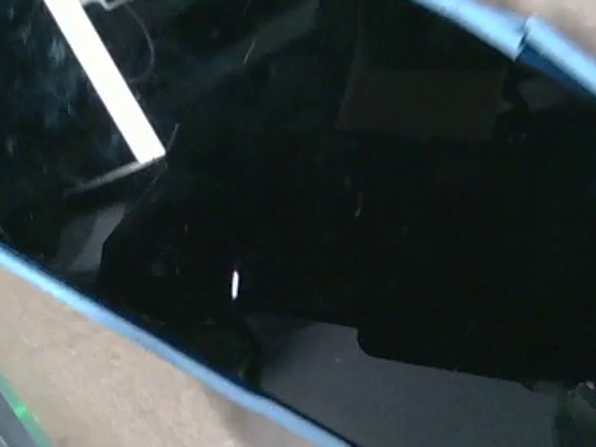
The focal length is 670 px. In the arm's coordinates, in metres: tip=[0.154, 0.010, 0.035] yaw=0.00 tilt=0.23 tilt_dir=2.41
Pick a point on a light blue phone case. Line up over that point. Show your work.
Light blue phone case: pixel (528, 39)
Where the gripper would land: (287, 349)
Error right in the image ≈ 0.033 m
Error up in the image ≈ 0.052 m
Image right, in the arm's axes = (cos(yaw), sin(yaw)) = (cos(0.00), sin(0.00)) = (1.000, 0.000)
Image up, in the arm's axes = (-sin(yaw), cos(yaw)) = (0.000, 1.000)
Move = error right × image right + error up × image up = 0.033 × (1.000, 0.000) + 0.052 × (0.000, 1.000) = (0.033, 0.052) m
Goal = tip + move = (0.154, 0.010) + (0.033, 0.052) = (0.187, 0.062) m
Length of the move = √(0.033² + 0.052²) = 0.062 m
Lined up before the move (within 0.02 m)? 0.062 ≥ 0.02, so no
